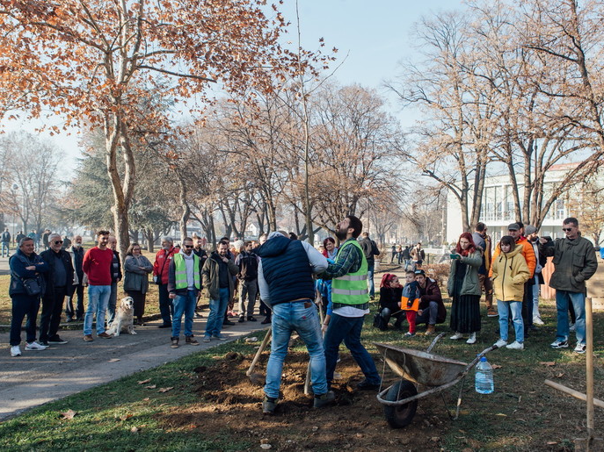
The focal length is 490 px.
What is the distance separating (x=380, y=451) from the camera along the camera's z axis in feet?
13.6

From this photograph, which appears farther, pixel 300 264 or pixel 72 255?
pixel 72 255

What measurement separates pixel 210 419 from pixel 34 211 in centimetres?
7401

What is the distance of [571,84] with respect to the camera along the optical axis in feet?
53.6

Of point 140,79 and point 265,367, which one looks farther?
point 140,79

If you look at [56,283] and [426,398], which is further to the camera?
[56,283]

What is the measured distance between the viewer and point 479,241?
9.25 metres

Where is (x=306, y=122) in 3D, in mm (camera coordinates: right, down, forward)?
(116, -2834, 13334)

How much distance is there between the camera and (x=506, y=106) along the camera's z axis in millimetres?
19455

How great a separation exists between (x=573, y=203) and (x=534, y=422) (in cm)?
2926

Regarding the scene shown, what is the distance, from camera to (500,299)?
789 cm

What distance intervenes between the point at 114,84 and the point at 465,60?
65.2ft

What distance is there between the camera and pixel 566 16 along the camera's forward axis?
16518 millimetres

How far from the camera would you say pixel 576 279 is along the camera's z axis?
777cm

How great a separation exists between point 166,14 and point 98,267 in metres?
9.45

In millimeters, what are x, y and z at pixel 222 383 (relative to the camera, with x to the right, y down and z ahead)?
(-996, 1989, 6112)

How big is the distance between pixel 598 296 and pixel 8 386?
13.7m

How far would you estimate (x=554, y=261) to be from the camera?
833cm

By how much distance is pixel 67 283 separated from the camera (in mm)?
9545

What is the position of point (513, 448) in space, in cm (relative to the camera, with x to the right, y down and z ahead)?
(184, 193, 428)

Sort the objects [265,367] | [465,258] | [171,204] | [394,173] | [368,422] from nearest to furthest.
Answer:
[368,422] < [265,367] < [465,258] < [394,173] < [171,204]

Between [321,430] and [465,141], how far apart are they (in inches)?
809

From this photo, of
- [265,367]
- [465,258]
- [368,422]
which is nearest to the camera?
[368,422]
